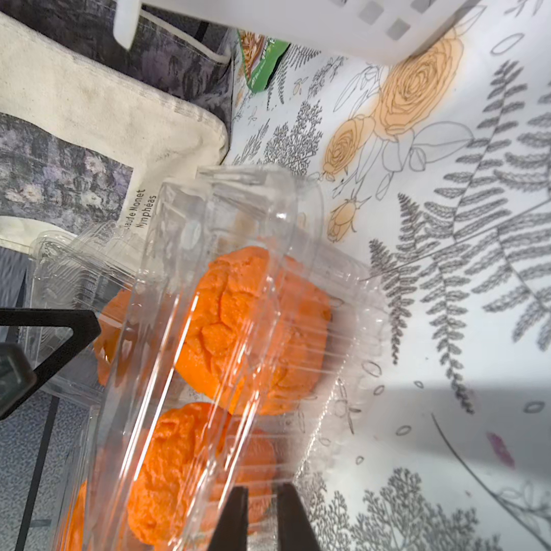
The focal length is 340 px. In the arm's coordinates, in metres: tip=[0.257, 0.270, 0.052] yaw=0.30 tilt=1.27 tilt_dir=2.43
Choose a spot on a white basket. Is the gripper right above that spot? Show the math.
White basket: pixel (377, 30)
Spot straight below the gripper: (376, 505)
Error right in the image: about 0.056 m
Error up in the image: about 0.143 m
Image right, in the arm's axes = (cos(yaw), sin(yaw)) = (cos(0.30), sin(0.30)) = (0.955, 0.296)
Image up, in the arm's axes = (-sin(yaw), cos(yaw)) = (-0.296, 0.955)
Move = error right * image right + error up * image up = 0.056 * (0.955, 0.296) + 0.143 * (-0.296, 0.955) = (0.011, 0.153) m
Goal = tip + move = (0.257, 0.270) + (0.011, 0.153) = (0.268, 0.423) m
Length of the move = sqrt(0.011^2 + 0.153^2) = 0.153 m
Lined up (within 0.02 m)? 0.153 >= 0.02, so no
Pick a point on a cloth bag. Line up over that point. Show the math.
Cloth bag: pixel (40, 143)
Spot straight below the gripper: (376, 505)
Error right in the image: about -0.235 m
Error up in the image: about 0.309 m
Image right, in the arm's axes = (cos(yaw), sin(yaw)) = (cos(0.30), sin(0.30)) = (0.955, 0.296)
Image up, in the arm's axes = (-sin(yaw), cos(yaw)) = (-0.296, 0.955)
Move = error right * image right + error up * image up = -0.235 * (0.955, 0.296) + 0.309 * (-0.296, 0.955) = (-0.316, 0.226) m
Goal = tip + move = (0.257, 0.270) + (-0.316, 0.226) = (-0.059, 0.496) m
Length of the move = sqrt((-0.316)^2 + 0.226^2) = 0.388 m
Lined up already (within 0.02 m)? 0.388 >= 0.02, so no
